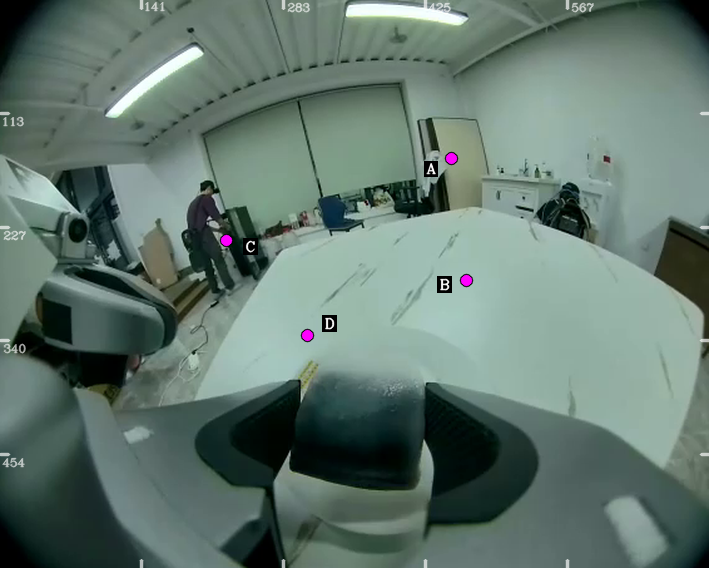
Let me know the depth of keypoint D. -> 8.6 inches
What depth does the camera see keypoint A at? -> 98.6 inches
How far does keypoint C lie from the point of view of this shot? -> 105.9 inches
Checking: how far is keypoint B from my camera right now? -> 9.5 inches
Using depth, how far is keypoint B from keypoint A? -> 130.2 inches
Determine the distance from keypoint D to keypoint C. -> 128.1 inches
